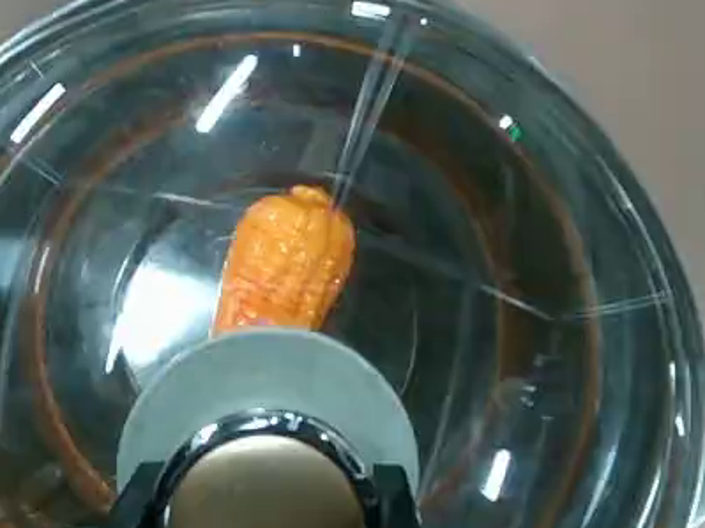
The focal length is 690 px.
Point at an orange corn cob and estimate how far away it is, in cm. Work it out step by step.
Location: (290, 258)
Edge pixels: (229, 254), (346, 273)
Apparent size = √((346 - 229)² + (273 - 254)²) = 119 px
Actual size ≈ 4.1 cm
Distance from the camera = focal length × actual size / apparent size = 690 × 4.1 / 119 = 23.8 cm
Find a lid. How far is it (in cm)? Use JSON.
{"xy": [37, 260], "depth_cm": 21.8}
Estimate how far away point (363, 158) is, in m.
0.232
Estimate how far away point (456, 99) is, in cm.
20.0
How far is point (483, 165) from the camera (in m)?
0.211
